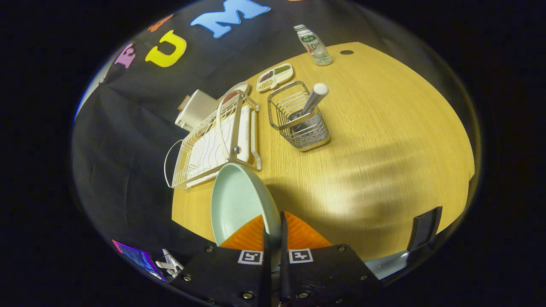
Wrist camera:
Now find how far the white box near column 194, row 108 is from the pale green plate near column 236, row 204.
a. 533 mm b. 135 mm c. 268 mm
a. 533 mm
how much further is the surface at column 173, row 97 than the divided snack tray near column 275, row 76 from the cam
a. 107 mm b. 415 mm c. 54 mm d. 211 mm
d. 211 mm
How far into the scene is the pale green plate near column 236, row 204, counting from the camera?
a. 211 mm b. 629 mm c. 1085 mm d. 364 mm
a. 211 mm
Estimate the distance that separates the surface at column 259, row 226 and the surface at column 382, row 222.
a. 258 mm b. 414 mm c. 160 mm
c. 160 mm
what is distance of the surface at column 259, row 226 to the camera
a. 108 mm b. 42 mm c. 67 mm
a. 108 mm
